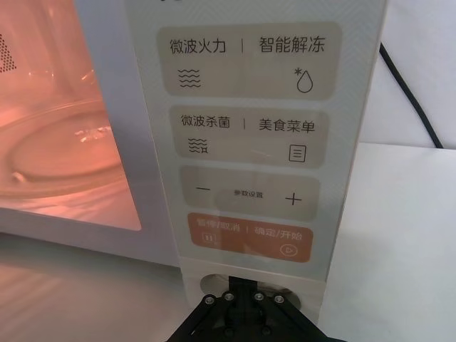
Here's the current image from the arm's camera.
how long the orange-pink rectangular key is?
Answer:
about 5.9 centimeters
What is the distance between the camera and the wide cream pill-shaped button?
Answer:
about 16.9 centimeters
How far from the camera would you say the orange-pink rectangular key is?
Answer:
about 13.3 centimeters
